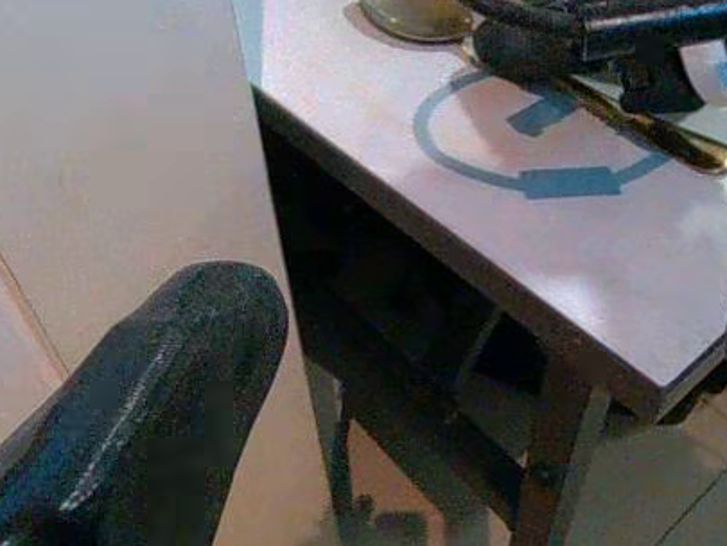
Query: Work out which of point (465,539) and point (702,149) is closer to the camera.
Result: Point (702,149).
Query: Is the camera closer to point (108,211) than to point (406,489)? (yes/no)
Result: Yes.
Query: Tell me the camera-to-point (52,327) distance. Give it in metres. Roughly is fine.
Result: 0.26 metres.
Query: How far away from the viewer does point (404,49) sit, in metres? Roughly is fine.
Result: 0.31 metres.
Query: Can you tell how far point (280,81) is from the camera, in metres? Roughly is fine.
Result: 0.30 metres.
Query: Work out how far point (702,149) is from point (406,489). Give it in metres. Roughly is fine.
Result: 0.66 metres.
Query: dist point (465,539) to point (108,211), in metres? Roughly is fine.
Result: 0.67 metres.
